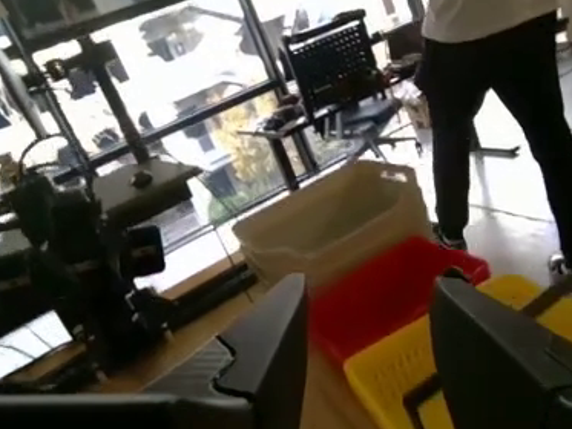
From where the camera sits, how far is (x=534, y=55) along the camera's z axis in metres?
1.493

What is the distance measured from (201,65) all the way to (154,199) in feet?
11.149

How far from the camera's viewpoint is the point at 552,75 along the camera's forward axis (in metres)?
1.535

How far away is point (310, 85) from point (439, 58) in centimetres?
114.8

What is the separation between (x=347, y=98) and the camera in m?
2.747

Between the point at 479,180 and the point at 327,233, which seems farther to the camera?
the point at 479,180

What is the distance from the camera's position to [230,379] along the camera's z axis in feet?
0.205

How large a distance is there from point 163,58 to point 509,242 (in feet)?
10.440

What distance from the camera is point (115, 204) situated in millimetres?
1167

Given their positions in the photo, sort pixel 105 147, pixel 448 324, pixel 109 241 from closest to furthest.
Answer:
1. pixel 448 324
2. pixel 109 241
3. pixel 105 147

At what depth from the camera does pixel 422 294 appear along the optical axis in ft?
1.679

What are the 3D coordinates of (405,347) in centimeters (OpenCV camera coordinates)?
(8.8, 9.7, 35.7)

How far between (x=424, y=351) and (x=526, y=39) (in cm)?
143.8

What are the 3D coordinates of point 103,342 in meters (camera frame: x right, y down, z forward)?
(-0.263, 0.186, 0.747)

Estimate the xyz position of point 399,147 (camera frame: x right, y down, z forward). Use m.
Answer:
(1.004, -0.585, 4.313)

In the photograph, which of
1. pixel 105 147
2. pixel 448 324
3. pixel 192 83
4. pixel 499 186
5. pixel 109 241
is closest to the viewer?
pixel 448 324

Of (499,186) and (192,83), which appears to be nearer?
(499,186)

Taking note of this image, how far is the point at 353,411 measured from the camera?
47.6 cm

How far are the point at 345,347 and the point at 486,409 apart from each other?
0.438 metres

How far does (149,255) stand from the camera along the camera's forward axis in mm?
640

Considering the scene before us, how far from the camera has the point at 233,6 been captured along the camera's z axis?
14.281 feet

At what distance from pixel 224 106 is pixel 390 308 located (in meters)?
4.116

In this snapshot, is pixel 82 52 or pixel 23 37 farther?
pixel 23 37
